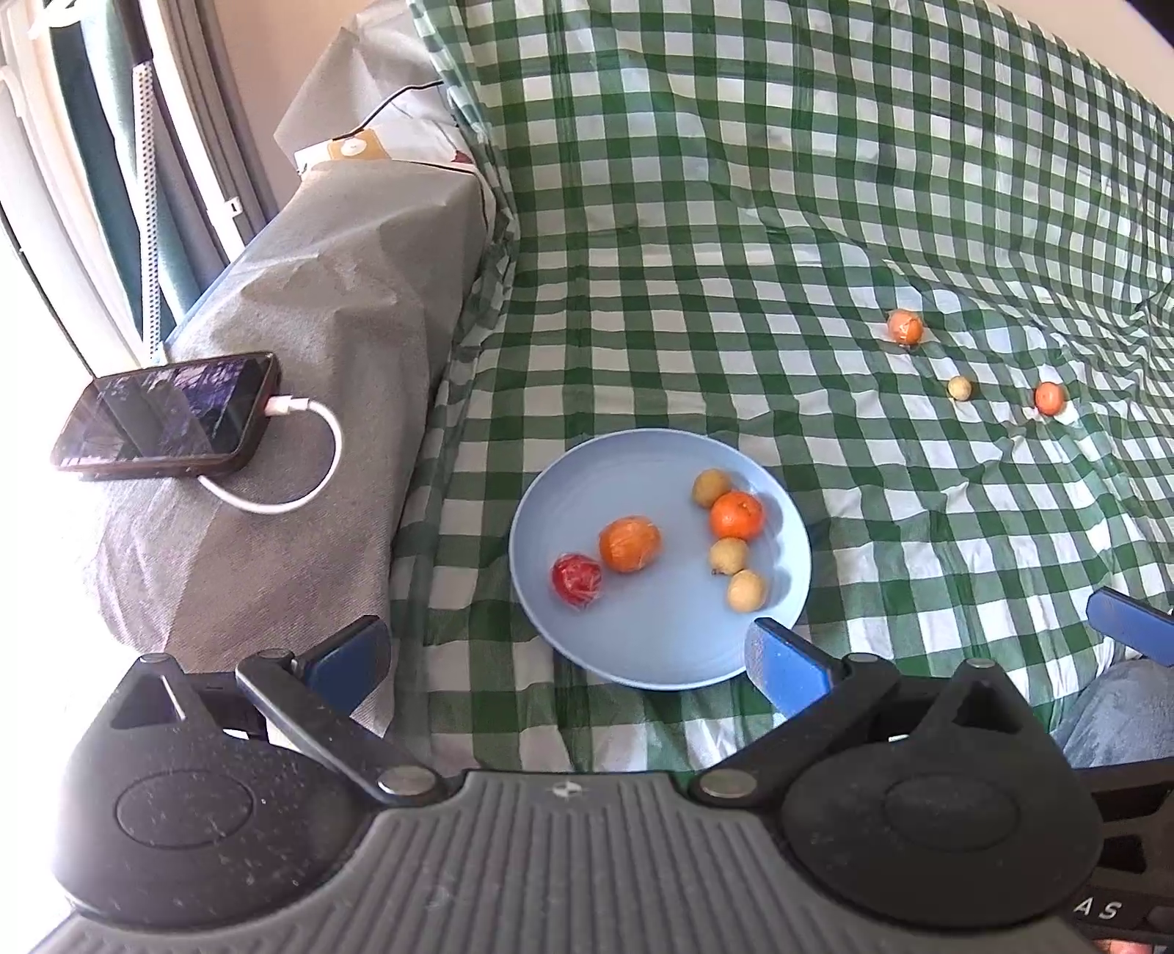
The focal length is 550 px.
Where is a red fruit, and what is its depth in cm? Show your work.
Location: (577, 577)
Opposite edges: (551, 571), (600, 587)
Apparent size = sqrt((600 - 551)^2 + (587 - 571)^2) = 52 px
Actual size: about 3.1 cm
Distance from the camera = focal length * actual size / apparent size = 550 * 3.1 / 52 = 32.8 cm
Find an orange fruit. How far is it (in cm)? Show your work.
Location: (629, 541)
Opposite edges: (601, 558), (657, 530)
Apparent size = sqrt((657 - 601)^2 + (558 - 530)^2) = 63 px
Actual size: about 4.1 cm
Distance from the camera = focal length * actual size / apparent size = 550 * 4.1 / 63 = 35.8 cm
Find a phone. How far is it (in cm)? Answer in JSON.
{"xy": [189, 419], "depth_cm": 23.1}
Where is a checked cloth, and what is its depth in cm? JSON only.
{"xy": [723, 187], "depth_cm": 55.6}
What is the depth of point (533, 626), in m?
0.34
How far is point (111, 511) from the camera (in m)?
0.20
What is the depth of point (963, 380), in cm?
44.3
